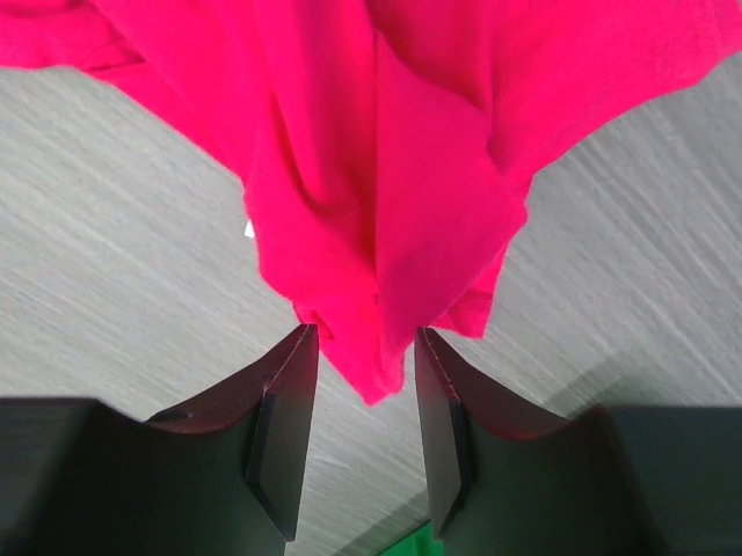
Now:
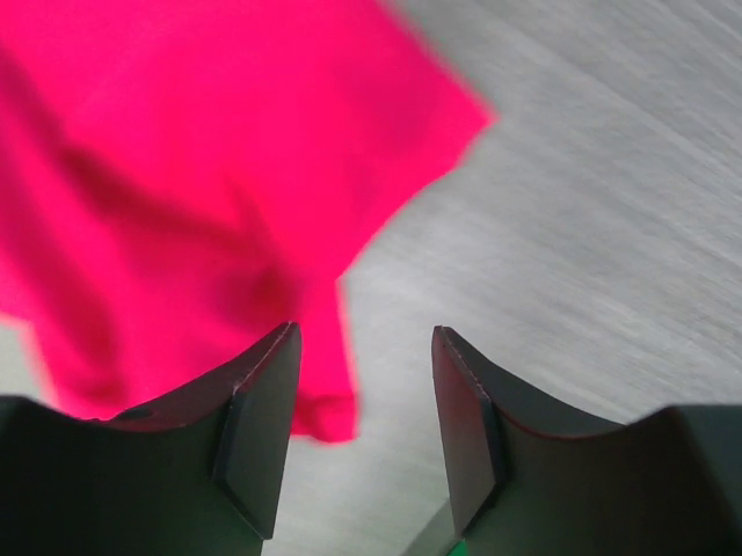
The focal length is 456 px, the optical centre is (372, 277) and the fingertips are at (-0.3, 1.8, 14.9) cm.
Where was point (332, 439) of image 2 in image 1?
[468, 334]
